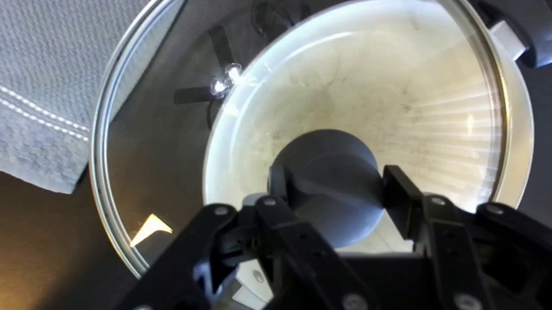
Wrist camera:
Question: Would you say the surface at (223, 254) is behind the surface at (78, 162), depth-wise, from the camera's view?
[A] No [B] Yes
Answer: A

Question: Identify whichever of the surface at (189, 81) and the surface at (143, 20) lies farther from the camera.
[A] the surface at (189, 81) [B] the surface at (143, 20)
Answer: A

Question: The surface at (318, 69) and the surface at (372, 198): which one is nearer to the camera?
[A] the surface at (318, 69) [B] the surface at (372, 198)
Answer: B

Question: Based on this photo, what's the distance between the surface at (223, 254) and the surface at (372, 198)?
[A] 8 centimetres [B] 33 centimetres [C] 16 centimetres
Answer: A

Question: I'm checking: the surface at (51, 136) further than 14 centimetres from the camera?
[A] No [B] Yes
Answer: B

